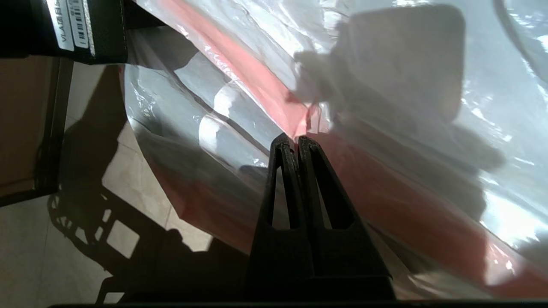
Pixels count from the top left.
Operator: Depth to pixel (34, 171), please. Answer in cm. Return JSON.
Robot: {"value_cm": 56.1}
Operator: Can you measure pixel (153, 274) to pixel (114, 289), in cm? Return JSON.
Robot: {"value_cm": 12.2}
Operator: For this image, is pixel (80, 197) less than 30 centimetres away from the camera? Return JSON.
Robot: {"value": false}
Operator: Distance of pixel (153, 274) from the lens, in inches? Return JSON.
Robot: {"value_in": 21.4}
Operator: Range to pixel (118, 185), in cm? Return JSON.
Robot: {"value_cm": 54.4}
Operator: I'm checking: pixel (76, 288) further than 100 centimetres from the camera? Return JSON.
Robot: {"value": false}
